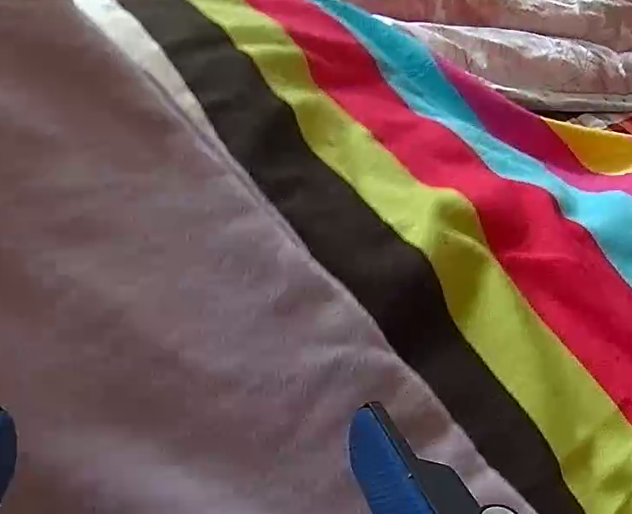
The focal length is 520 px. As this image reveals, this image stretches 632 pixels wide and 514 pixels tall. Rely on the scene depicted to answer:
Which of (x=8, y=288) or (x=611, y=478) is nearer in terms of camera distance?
(x=8, y=288)

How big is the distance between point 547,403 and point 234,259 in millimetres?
128

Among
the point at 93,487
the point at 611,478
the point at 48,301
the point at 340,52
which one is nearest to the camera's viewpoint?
the point at 93,487

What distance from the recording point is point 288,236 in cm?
18.7

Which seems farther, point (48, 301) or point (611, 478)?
point (611, 478)

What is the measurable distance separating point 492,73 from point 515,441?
0.65m

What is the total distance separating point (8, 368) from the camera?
0.12 meters

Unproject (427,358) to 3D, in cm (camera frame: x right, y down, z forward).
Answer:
(4.1, 3.6, 18.5)

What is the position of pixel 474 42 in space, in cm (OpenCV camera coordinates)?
(24.6, -30.7, 70.4)

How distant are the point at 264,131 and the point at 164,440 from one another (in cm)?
14.9

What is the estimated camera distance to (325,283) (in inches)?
7.01

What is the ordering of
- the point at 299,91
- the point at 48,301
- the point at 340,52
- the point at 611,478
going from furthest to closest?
the point at 340,52 > the point at 299,91 > the point at 611,478 > the point at 48,301

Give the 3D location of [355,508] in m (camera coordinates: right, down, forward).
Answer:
(0.014, 0.071, 0.139)

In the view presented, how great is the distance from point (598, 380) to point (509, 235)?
7.7 centimetres

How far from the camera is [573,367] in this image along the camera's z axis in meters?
0.19

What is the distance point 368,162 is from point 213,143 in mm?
77

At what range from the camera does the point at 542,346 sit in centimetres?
19.6

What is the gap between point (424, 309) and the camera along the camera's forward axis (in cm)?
19.4

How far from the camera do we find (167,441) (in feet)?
0.44

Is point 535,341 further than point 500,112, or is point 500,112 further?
point 500,112

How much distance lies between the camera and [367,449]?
106 mm

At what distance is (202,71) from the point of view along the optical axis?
0.841 feet

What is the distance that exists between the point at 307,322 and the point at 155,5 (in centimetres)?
25.7
